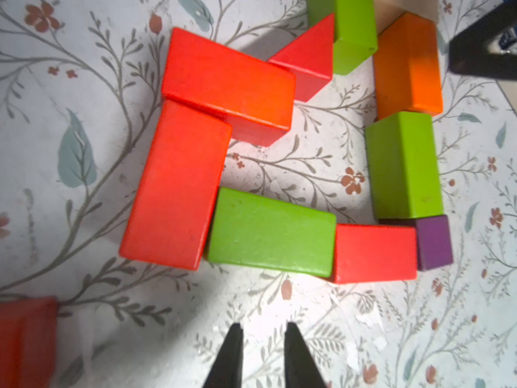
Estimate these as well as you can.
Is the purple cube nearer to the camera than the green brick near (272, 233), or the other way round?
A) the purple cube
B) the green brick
B

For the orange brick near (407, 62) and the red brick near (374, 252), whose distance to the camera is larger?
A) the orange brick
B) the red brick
A

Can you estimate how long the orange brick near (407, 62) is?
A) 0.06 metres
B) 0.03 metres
A

